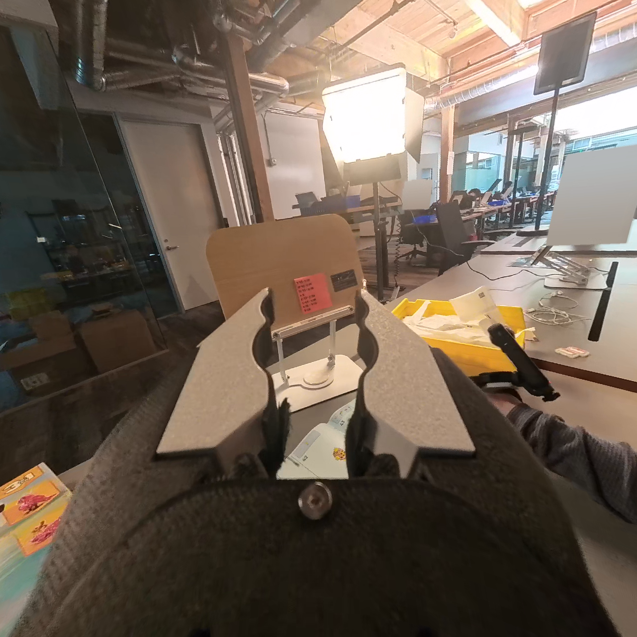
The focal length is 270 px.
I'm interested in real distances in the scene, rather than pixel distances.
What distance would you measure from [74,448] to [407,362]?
7.547 feet

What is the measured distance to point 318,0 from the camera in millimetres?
2118

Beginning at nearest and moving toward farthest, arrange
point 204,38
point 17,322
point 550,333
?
point 550,333 < point 204,38 < point 17,322

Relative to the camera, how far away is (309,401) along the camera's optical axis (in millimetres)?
579

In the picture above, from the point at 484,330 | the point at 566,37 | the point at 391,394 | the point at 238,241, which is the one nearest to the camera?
the point at 391,394

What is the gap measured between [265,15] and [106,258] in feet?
9.99

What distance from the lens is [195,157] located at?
3684 mm

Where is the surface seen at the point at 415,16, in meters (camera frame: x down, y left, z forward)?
(-4.266, -1.374, 3.770)

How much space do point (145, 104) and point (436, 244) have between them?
13.836ft

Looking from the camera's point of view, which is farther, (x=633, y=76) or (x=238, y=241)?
(x=633, y=76)

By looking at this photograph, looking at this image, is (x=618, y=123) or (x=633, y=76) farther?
(x=618, y=123)

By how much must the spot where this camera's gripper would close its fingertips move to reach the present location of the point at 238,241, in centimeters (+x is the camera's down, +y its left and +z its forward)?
(-13.3, 15.6, 36.5)

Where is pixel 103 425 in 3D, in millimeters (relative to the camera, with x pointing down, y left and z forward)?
(721, 1448, 1795)

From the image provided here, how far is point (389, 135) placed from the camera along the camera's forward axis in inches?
31.74

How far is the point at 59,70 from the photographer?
208.7 cm

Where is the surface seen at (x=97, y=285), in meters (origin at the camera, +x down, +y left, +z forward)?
(-0.400, 2.704, 3.268)

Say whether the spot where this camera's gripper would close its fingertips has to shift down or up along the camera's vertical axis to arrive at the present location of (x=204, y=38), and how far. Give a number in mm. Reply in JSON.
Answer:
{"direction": "up", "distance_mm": 2694}

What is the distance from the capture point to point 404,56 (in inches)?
166.07

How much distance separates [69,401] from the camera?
7.011 feet

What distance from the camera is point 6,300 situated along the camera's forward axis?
2.83 m

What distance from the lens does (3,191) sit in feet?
8.99

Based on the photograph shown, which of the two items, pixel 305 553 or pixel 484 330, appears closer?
pixel 305 553

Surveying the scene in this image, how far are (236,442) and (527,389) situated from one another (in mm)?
478

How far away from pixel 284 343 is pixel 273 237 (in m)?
1.95

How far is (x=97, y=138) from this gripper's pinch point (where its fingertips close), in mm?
4397

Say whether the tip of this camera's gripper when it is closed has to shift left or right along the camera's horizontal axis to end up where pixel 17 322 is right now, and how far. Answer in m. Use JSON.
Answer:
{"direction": "left", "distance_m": 3.202}

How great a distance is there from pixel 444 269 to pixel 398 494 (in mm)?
2498
